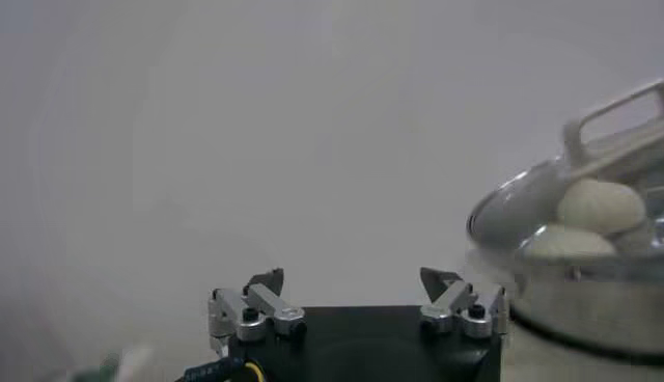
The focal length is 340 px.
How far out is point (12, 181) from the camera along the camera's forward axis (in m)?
0.650

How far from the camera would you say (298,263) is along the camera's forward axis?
0.646 m

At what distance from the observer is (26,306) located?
66.6 centimetres

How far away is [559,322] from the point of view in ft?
0.774

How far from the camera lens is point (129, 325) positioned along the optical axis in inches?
25.98

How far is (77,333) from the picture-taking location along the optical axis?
0.664m

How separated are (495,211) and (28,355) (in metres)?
0.890

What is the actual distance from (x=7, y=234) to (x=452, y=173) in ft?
2.838

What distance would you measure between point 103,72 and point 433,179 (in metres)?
0.637

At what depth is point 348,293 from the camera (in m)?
0.646

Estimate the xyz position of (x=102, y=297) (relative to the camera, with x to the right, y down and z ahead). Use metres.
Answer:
(-0.456, 0.202, 0.660)

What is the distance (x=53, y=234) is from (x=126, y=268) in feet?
0.517

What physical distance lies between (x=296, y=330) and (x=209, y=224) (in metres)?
0.541

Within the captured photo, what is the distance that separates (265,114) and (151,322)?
0.457 m

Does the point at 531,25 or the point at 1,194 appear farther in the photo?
the point at 1,194

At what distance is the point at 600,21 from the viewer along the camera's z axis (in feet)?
1.989

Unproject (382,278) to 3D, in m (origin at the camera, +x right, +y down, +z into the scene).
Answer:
(0.089, 0.159, 0.643)

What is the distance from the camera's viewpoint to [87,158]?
642 millimetres

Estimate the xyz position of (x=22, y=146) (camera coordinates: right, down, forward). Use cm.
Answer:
(-59.1, -8.9, 63.7)
